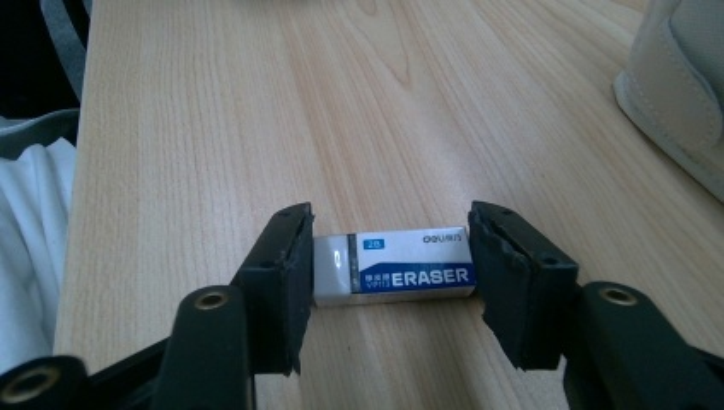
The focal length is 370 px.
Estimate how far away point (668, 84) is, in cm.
11.6
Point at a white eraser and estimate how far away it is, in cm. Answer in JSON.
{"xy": [395, 265], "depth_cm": 9.9}
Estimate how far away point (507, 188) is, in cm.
12.3
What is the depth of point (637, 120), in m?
0.135
